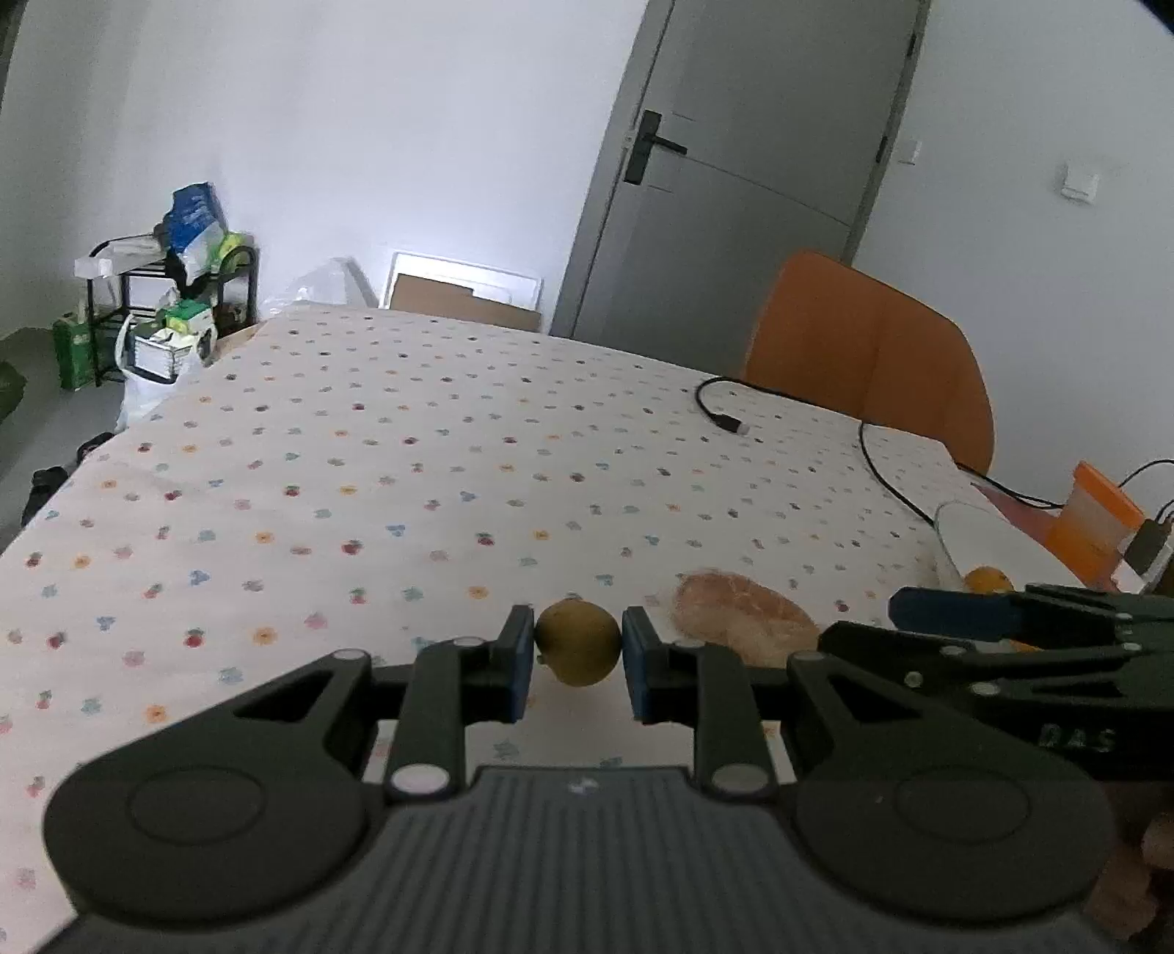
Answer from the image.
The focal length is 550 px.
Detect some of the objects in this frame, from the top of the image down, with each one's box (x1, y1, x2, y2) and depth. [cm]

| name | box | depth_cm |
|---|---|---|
| gray door | [572, 0, 919, 374] | 125.1 |
| blue plastic bag | [167, 183, 226, 285] | 112.3 |
| black metal rack | [85, 236, 259, 386] | 129.6 |
| brown leather chair | [743, 252, 994, 474] | 64.7 |
| white plastic bag | [259, 258, 371, 321] | 127.4 |
| brown cardboard box | [390, 274, 541, 332] | 144.0 |
| white plastic bag | [114, 317, 216, 432] | 110.8 |
| white plate | [935, 501, 1082, 591] | 30.5 |
| small orange fruit | [963, 566, 1015, 594] | 23.8 |

